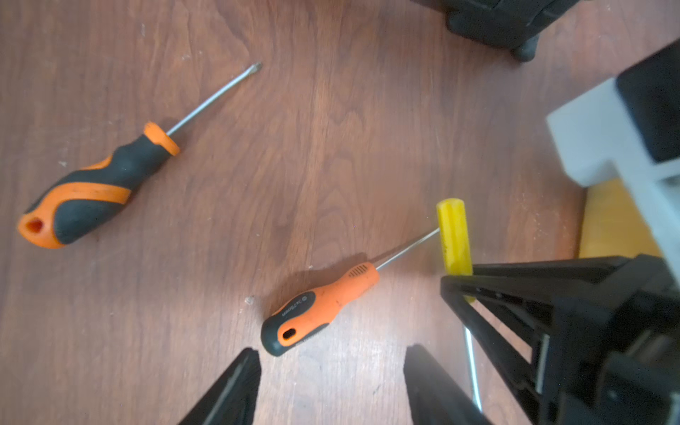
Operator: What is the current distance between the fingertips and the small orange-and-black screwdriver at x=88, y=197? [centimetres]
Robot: 14.1
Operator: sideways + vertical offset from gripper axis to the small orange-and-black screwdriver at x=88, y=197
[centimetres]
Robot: 12.5 to the left, then 4.3 up
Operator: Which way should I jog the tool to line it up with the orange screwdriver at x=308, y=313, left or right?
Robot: left
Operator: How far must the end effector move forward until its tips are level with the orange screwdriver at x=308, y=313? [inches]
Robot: 1.6
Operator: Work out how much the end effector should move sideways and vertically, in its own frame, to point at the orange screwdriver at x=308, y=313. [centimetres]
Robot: 1.6 to the left, then 2.4 down
